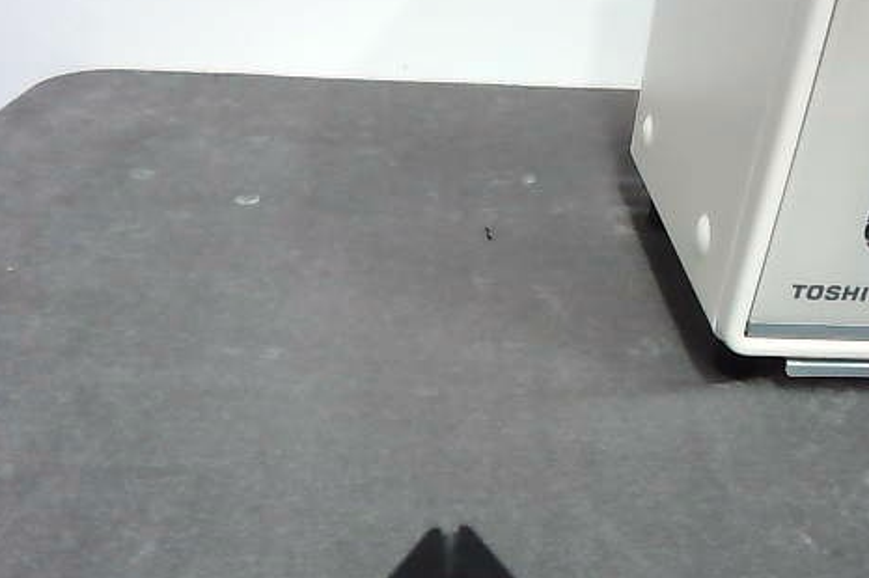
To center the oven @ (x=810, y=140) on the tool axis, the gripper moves 11.9 cm right and 3.6 cm up.
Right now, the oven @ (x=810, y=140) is 22.5 cm from the gripper tips.
